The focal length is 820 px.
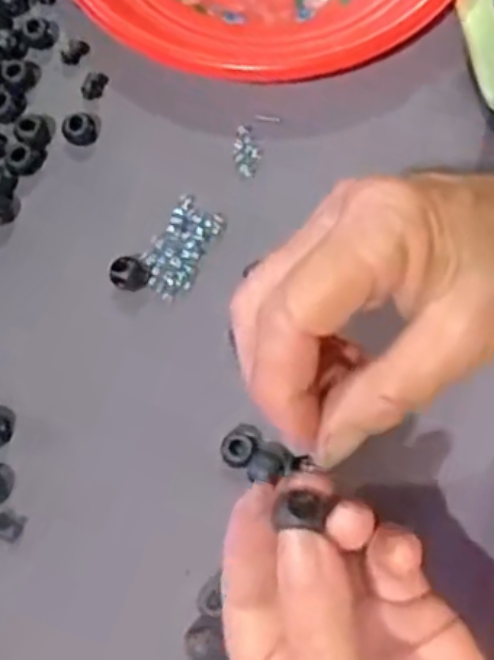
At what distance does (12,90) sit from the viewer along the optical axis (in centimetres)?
40.3

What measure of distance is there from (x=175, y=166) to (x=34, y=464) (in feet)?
0.489

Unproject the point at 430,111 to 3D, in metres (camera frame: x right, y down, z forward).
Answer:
(0.092, -0.110, 0.396)

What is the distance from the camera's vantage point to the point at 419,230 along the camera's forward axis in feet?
0.718

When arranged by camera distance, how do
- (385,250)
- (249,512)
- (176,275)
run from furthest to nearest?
(176,275)
(249,512)
(385,250)

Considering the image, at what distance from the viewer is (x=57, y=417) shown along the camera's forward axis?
1.247ft

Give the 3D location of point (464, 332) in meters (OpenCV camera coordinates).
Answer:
(0.061, 0.000, 0.227)

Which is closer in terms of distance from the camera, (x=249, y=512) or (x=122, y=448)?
(x=249, y=512)

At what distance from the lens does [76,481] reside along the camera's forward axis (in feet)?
1.246

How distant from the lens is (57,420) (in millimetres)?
380

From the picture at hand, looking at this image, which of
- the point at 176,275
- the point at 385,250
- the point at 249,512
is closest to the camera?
the point at 385,250

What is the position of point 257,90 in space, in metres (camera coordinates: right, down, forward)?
(0.006, -0.119, 0.397)

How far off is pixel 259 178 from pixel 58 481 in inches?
6.47

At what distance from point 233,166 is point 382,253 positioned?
7.24 inches

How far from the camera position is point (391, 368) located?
0.236 meters

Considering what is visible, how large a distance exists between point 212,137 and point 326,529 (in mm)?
215

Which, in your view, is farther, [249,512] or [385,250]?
[249,512]

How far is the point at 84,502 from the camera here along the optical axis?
1.245ft

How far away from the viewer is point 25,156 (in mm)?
395

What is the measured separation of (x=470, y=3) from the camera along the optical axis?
0.389 metres

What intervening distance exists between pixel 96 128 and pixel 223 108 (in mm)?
62

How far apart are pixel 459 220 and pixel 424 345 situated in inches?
1.45
